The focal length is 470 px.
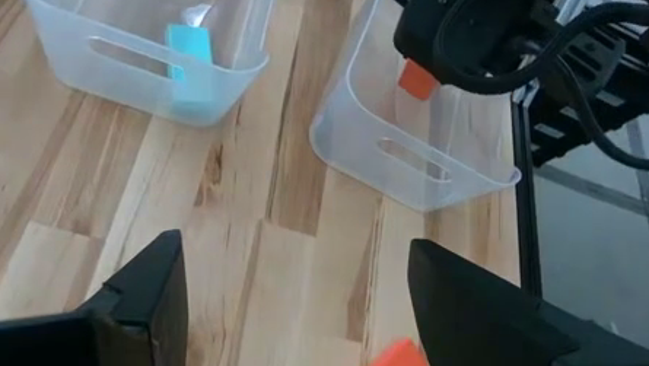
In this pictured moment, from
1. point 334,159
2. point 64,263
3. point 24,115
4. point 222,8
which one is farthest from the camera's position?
point 222,8

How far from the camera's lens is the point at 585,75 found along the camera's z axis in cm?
24.6

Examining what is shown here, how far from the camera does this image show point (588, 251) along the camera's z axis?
68.27 inches

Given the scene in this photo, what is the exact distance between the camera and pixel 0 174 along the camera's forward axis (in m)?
0.263

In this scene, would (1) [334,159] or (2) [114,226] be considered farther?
(1) [334,159]

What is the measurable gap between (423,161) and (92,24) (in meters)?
0.233

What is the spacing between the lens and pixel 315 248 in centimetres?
33.3

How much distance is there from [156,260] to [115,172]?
9.29 inches

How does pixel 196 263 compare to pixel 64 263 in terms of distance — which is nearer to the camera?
pixel 64 263

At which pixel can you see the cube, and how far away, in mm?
(414,80), 415 mm

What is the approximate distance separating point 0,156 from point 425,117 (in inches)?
12.88

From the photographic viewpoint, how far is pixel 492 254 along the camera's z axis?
39.8 centimetres

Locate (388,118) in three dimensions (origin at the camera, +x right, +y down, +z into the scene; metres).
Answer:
(0.054, -0.055, 0.409)

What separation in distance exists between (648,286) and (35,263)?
206.4cm

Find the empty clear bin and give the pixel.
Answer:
[407,146]

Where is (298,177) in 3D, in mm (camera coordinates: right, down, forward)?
(-20, -4, 349)

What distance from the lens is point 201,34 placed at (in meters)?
0.337

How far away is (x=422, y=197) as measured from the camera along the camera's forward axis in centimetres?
36.2

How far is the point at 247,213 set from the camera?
32.1 cm
